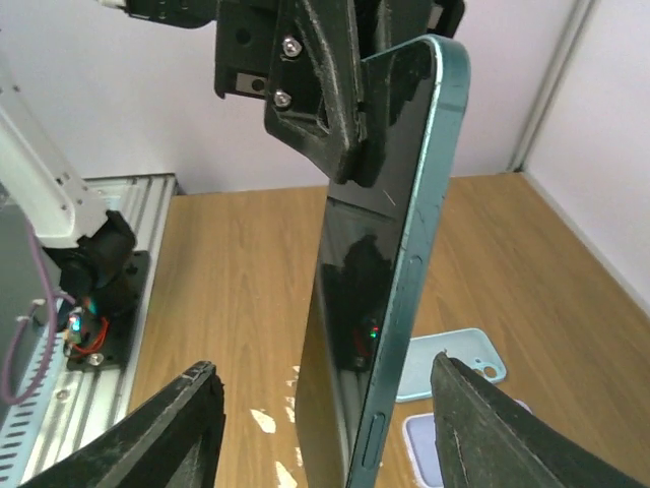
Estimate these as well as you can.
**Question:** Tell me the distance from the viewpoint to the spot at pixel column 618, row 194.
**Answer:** 0.626 m

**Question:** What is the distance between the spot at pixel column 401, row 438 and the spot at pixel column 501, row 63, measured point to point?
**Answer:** 0.651 m

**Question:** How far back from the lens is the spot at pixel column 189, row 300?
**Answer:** 0.562 m

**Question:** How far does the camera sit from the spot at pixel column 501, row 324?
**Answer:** 0.545 m

